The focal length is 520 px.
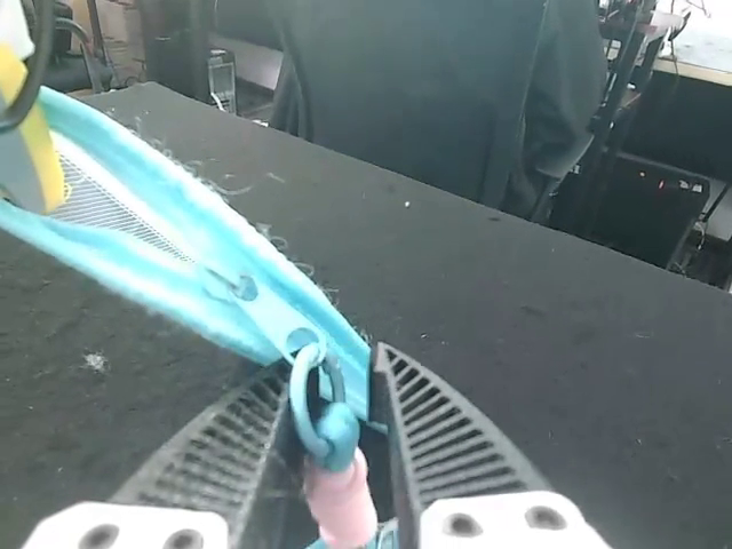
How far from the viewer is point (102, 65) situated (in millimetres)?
1765

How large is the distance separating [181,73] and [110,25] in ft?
1.28

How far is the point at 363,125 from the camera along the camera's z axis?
0.83 metres

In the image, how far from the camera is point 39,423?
26.9cm

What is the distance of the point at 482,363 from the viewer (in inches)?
12.98

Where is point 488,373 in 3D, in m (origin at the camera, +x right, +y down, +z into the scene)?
(0.080, 0.065, 0.323)

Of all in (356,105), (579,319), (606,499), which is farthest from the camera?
(356,105)

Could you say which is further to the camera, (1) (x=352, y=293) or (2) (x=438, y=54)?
(2) (x=438, y=54)

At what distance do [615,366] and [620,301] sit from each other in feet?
0.24

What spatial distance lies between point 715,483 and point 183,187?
306mm

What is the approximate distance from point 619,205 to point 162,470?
5.613ft

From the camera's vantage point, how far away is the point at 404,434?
9.6cm

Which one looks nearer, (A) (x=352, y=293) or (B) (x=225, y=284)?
(B) (x=225, y=284)

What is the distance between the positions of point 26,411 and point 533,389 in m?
0.28

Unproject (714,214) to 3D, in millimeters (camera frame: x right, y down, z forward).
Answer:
(1155, -176, 1694)

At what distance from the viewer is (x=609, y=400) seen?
0.31 meters

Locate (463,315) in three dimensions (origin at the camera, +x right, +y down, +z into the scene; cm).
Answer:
(7.3, 3.3, 36.4)

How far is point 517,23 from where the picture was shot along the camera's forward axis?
0.65 meters

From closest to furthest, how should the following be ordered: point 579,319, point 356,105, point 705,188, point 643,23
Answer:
point 579,319, point 356,105, point 643,23, point 705,188

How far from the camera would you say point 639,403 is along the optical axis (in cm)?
31.5

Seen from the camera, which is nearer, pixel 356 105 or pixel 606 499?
pixel 606 499

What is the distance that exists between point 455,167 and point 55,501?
67.7cm

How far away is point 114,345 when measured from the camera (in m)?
0.32
